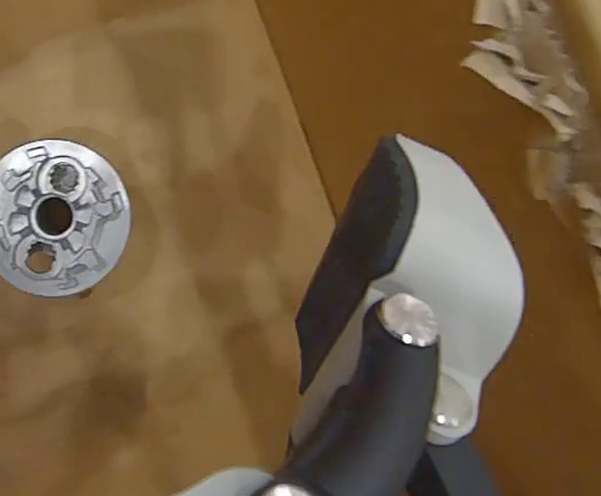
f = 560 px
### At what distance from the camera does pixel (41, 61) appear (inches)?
About 8.8 in.

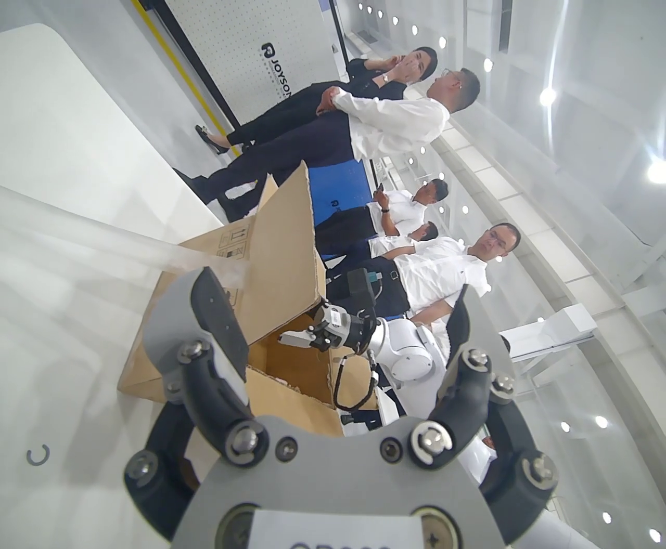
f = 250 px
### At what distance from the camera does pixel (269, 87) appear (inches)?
About 74.6 in.

